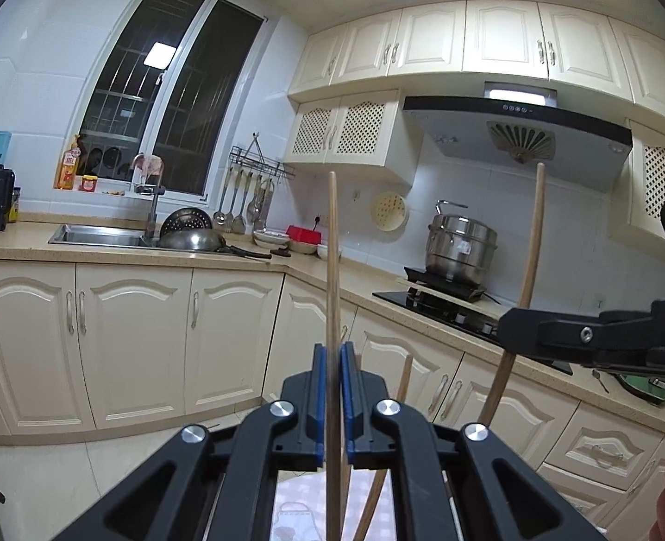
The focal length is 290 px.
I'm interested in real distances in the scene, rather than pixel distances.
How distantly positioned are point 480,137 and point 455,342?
875mm

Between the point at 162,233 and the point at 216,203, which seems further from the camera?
the point at 216,203

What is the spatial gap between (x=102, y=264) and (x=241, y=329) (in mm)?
646

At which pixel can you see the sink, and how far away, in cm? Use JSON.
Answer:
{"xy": [97, 235], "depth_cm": 85.0}

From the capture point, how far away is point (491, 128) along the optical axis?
0.904 meters

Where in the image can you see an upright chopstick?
[333, 266]

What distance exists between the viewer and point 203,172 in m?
1.470

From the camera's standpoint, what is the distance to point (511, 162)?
43.02 inches

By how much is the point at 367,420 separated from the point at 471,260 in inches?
40.29

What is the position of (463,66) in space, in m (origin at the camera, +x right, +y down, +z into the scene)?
(0.538, -0.847, 0.862)

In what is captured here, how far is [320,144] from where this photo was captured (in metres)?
1.515

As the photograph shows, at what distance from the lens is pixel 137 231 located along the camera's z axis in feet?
3.662

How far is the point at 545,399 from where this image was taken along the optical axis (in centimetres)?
56.4

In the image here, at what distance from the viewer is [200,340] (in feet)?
3.304

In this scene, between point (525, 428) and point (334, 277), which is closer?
point (334, 277)

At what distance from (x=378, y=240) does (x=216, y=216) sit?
0.932 m

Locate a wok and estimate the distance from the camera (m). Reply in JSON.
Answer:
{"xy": [194, 238], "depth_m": 1.055}

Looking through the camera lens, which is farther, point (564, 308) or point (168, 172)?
point (168, 172)

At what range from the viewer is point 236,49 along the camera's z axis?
50.85 inches

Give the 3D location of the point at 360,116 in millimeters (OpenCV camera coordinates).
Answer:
(147, -809, 1336)
